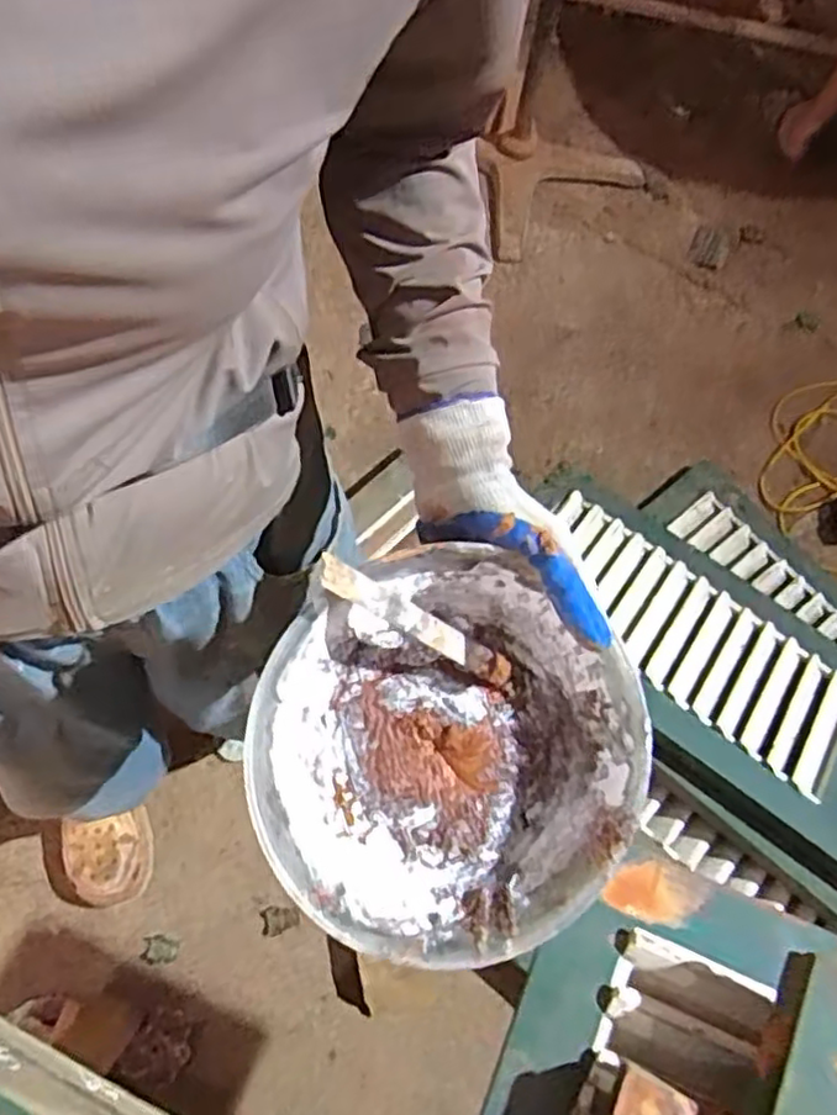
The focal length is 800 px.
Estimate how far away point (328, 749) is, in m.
0.403
